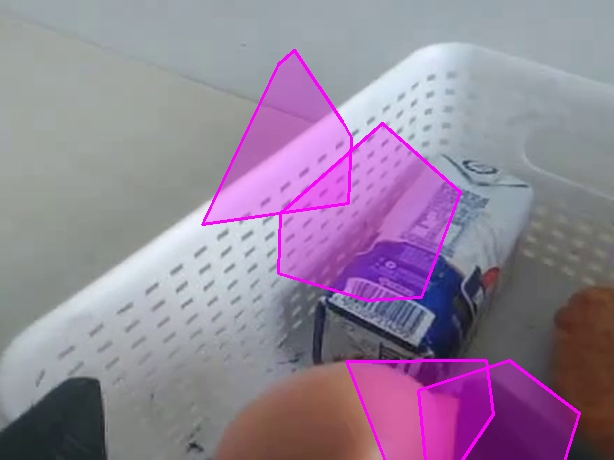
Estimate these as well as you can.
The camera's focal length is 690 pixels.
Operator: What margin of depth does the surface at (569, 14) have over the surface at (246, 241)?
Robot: The gap is 5.9 centimetres.
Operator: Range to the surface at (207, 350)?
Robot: 23.1 centimetres from the camera.
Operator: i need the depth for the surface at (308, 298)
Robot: Its depth is about 27.3 centimetres.
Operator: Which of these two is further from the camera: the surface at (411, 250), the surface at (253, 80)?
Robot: Farther: the surface at (253, 80)
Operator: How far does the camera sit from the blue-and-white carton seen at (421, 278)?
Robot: I'd estimate 23.2 centimetres.
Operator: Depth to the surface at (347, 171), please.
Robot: About 25.7 centimetres from the camera.
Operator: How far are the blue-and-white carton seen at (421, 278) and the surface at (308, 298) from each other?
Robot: Roughly 5.7 centimetres in a straight line.
